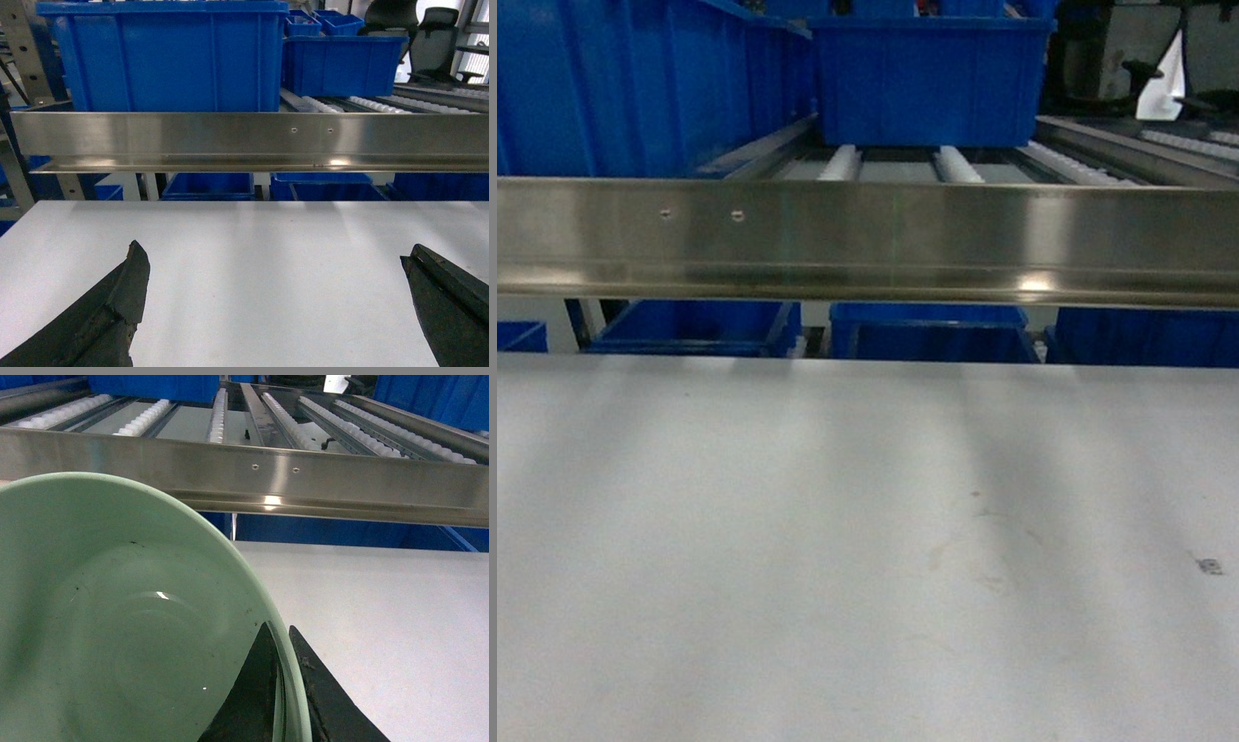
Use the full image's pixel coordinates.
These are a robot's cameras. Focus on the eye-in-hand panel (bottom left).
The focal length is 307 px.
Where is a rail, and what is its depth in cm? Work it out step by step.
Location: (306, 483)
Edge pixels: (241, 512), (246, 447)
Apparent size = √((246 − 241)² + (512 − 447)²) = 65 px
Actual size ≈ 9.8 cm
Depth = focal length × actual size ÷ apparent size = 307 × 9.8 ÷ 65 = 46.3 cm
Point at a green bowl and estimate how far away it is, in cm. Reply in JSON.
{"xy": [114, 628], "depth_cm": 11.6}
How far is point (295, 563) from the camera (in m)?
0.541
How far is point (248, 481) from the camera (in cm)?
44.8
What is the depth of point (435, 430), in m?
0.863
